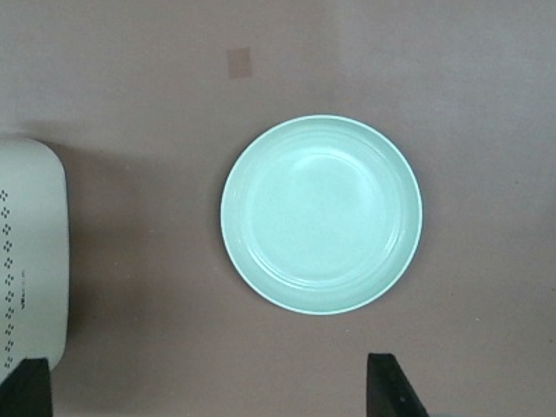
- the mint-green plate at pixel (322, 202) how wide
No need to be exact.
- The span of the mint-green plate at pixel (322, 202) from edge to edge is 20 centimeters.
